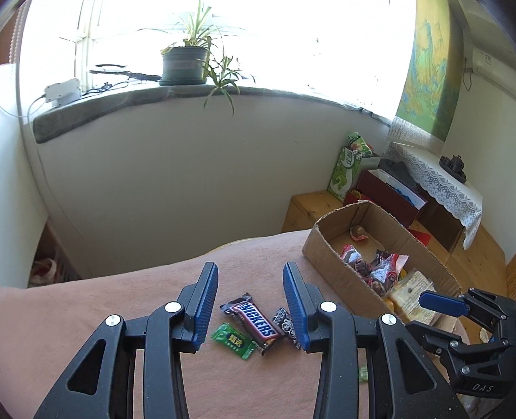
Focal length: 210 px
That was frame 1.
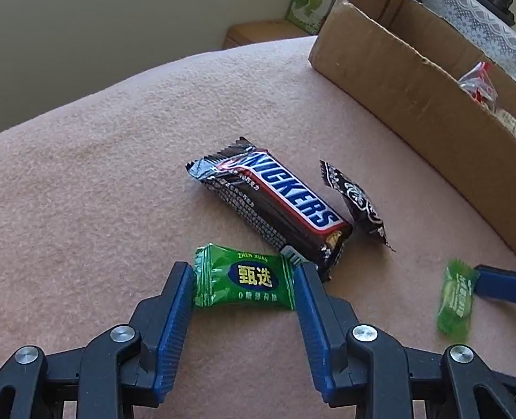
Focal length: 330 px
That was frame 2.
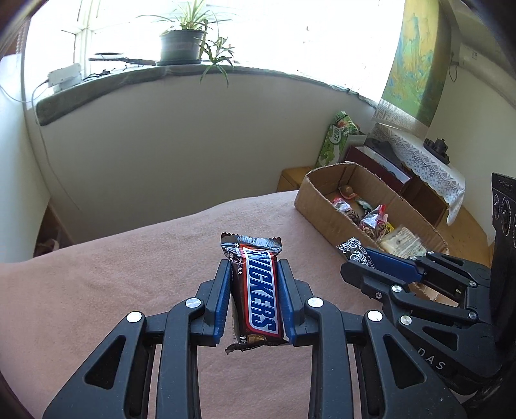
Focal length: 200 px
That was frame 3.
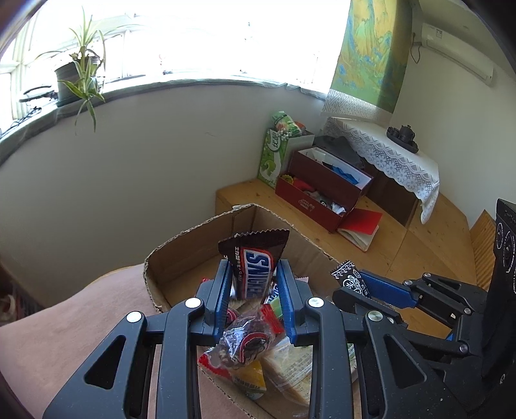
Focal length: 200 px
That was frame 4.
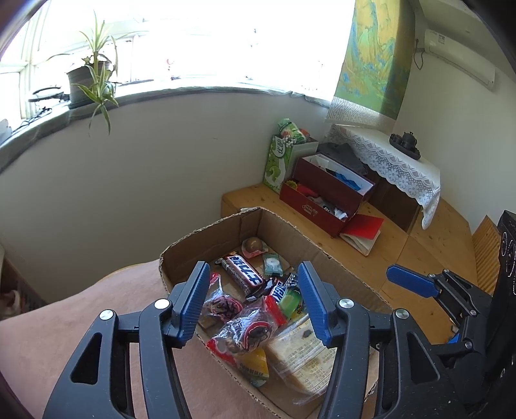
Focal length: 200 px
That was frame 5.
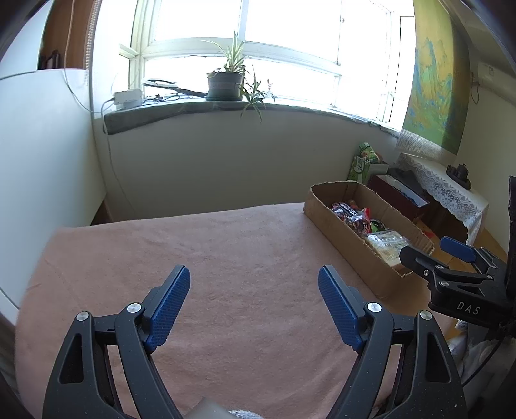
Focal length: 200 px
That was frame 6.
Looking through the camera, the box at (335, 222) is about 31.8 cm away.
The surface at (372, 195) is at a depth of 41.0 cm.
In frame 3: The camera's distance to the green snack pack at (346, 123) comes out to 76.6 cm.
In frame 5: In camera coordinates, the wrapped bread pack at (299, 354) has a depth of 15.5 cm.
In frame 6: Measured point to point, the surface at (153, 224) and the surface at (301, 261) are 28.3 cm apart.
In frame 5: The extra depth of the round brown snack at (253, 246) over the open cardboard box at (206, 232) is 4.2 cm.
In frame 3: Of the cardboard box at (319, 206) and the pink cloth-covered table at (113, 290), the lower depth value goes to the pink cloth-covered table.
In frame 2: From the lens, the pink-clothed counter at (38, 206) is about 12.0 cm away.
